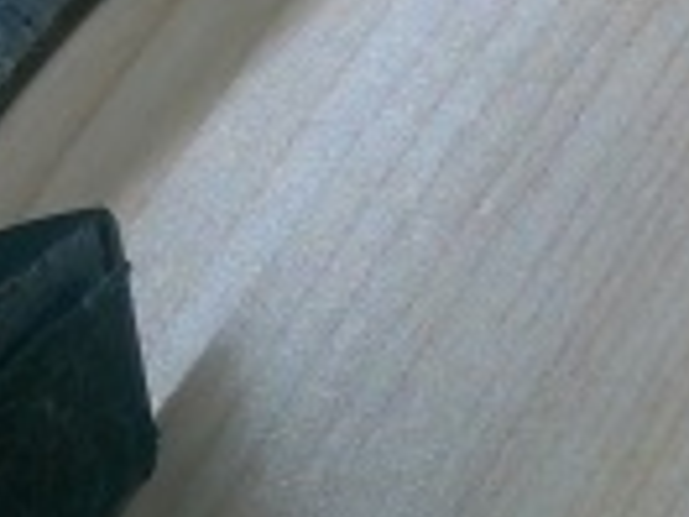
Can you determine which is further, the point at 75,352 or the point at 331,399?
the point at 331,399

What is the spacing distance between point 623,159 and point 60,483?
0.056 m

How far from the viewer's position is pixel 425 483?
3.80 inches

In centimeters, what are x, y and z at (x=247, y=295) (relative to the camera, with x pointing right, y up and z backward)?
(-0.8, -0.3, -10.7)

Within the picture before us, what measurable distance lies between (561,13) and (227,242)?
39mm

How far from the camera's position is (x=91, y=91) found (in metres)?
0.119

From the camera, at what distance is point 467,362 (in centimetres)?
10.0

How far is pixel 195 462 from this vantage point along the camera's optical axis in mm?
102

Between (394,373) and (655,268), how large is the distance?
0.98 inches

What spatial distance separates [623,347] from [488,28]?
0.117 ft

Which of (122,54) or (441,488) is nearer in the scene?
(441,488)

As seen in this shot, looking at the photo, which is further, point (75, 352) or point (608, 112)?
point (608, 112)

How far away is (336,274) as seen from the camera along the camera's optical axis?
0.347ft

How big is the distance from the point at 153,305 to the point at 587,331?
3.9cm

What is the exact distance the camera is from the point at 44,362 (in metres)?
0.078

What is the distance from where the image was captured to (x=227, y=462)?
0.331 ft

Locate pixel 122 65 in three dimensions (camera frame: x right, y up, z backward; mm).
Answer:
(-21, 19, -119)

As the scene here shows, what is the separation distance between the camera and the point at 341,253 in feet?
0.350

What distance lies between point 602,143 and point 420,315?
0.94 inches

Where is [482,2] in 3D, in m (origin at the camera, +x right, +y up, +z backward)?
(0.014, 0.026, -0.114)

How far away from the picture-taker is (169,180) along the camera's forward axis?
11.3cm
